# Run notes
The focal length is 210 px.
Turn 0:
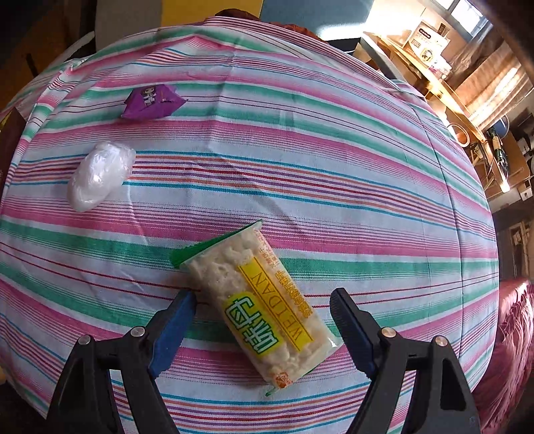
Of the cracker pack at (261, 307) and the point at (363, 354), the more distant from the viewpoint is the cracker pack at (261, 307).
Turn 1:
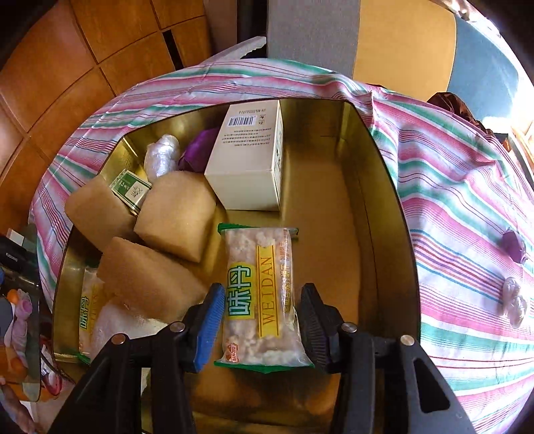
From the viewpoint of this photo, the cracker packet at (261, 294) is 12 centimetres away.
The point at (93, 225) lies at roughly 13 centimetres from the camera.
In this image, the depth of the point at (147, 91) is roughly 38 centimetres.
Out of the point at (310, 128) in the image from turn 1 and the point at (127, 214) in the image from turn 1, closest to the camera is the point at (127, 214) in the image from turn 1.
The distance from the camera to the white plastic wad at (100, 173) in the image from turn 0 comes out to 9 centimetres.
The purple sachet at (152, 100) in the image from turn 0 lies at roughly 12 centimetres from the camera.
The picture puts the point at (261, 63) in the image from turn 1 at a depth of 30 centimetres.
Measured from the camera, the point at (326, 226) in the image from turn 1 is 16 centimetres away.
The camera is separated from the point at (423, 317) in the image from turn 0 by 14 centimetres.
